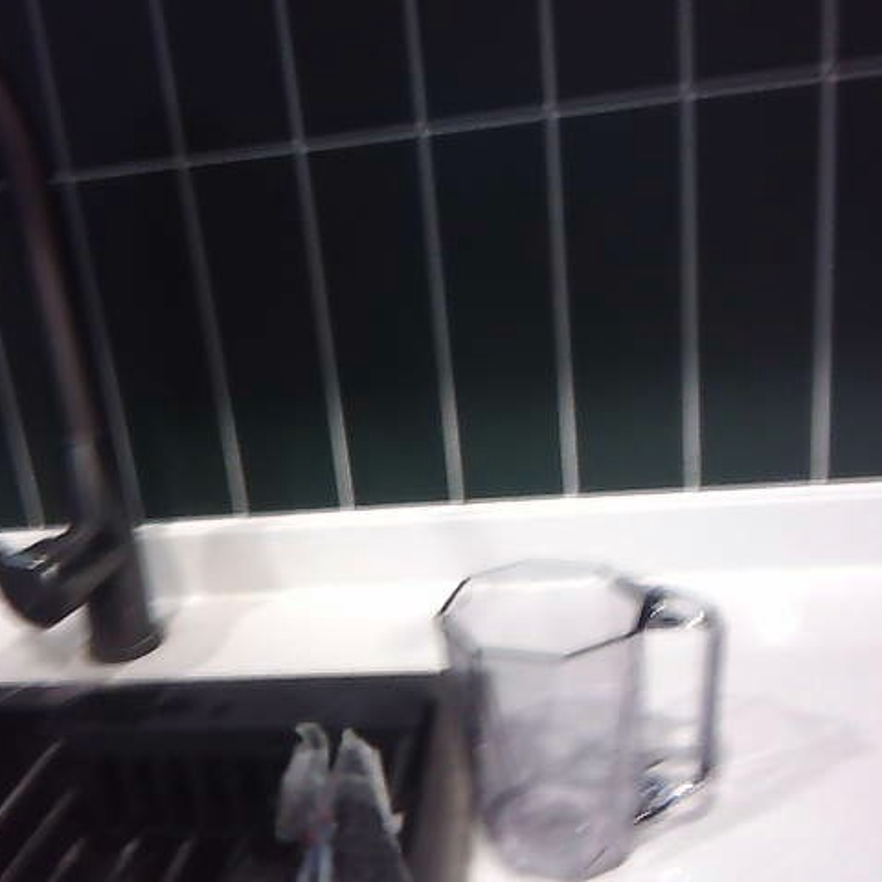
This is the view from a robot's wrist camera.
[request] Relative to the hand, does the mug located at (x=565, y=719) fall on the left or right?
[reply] Right.
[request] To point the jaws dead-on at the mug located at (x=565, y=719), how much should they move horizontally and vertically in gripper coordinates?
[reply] Right: 6.1cm / down: 15.8cm.
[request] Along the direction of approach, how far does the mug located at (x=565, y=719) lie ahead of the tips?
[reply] About 14.0cm.
